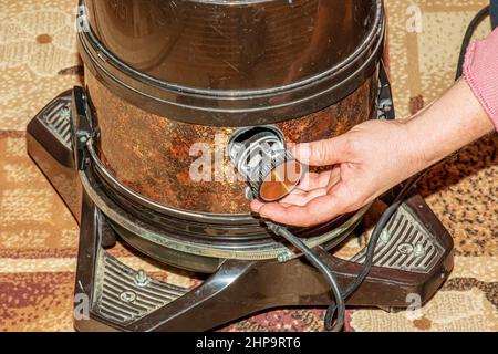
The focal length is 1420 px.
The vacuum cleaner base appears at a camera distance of 1.41 metres.
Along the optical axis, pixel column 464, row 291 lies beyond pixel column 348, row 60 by 0.21 metres.
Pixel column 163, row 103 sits 1.31 metres from the camera.
